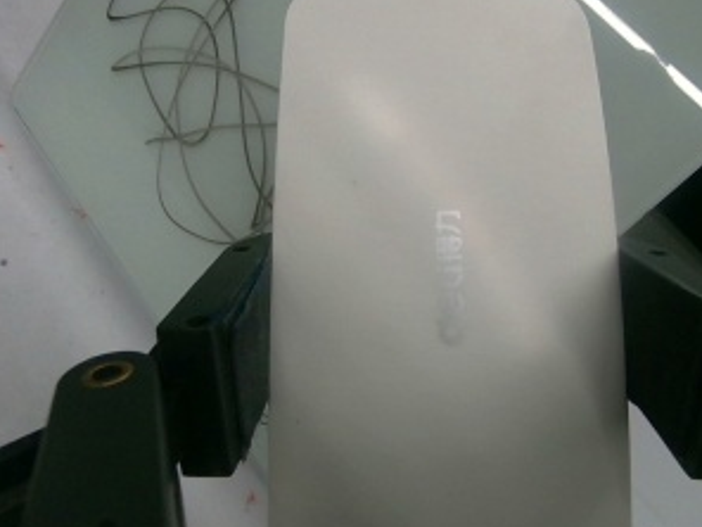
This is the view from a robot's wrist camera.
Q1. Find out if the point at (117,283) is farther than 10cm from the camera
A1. Yes.

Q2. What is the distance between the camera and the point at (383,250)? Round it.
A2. 9cm.

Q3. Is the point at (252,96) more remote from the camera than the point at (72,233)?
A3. No.

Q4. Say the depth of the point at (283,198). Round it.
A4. 9cm.

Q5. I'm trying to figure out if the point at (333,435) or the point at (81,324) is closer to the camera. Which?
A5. The point at (333,435).

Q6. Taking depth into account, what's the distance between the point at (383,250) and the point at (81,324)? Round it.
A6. 15cm.

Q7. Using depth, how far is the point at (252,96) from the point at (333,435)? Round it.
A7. 13cm.

